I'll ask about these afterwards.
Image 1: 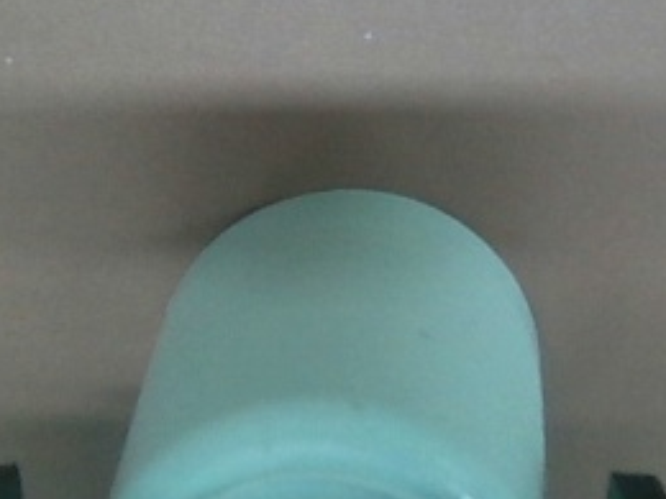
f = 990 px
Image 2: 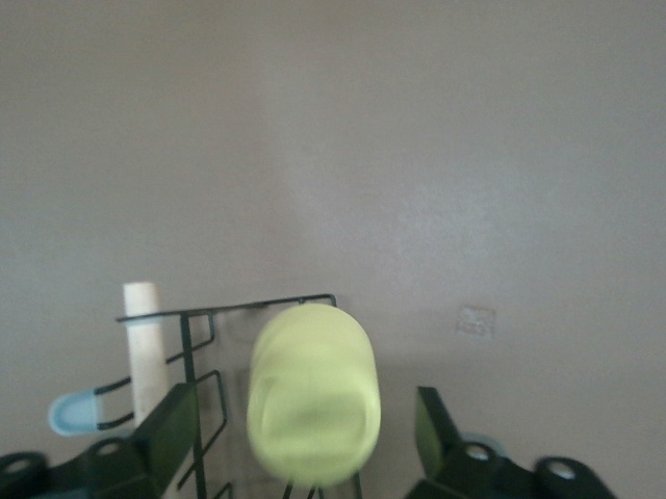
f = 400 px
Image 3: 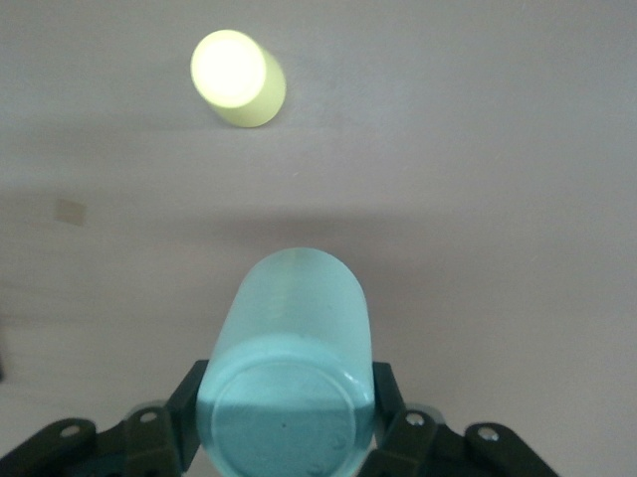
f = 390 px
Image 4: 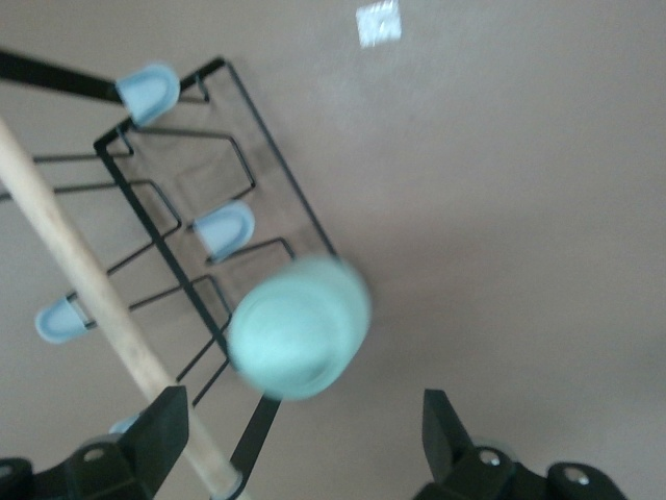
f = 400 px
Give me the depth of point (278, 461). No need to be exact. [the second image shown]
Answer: 16 cm
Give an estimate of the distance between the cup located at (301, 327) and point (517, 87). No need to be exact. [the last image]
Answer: 23 cm
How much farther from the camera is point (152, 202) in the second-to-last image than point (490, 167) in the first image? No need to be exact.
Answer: 20 cm
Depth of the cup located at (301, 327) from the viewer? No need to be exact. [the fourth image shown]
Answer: 23 cm
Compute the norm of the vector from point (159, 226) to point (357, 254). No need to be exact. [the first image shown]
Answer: 5 cm
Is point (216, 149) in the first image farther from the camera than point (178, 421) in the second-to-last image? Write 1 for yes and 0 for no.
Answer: 1
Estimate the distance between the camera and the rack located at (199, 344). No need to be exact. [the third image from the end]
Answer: 35 cm
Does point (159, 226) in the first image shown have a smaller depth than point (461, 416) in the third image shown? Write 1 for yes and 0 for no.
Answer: 1
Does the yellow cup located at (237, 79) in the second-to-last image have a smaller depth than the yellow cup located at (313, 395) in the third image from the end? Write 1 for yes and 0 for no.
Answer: 0
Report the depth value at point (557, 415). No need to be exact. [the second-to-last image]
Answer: 46 cm
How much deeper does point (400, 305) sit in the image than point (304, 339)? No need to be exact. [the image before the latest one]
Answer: 31 cm
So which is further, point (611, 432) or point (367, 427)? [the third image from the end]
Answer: point (611, 432)
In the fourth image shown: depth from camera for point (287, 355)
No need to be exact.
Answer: 23 cm
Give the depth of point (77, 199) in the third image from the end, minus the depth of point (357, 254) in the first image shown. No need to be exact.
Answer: 21 cm
